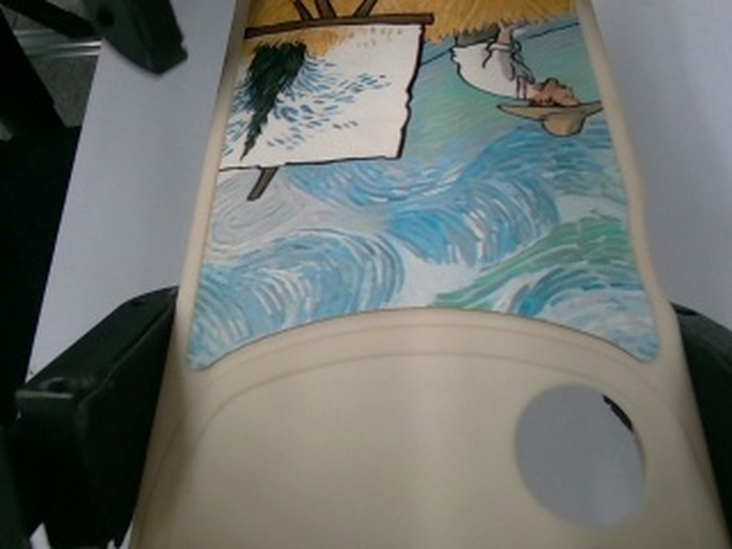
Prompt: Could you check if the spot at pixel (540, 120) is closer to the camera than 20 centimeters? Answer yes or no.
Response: yes

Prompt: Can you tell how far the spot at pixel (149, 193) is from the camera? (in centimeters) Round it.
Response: around 21 centimeters

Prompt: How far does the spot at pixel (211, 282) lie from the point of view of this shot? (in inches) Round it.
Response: around 3 inches

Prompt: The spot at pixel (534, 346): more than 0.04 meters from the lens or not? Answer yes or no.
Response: yes

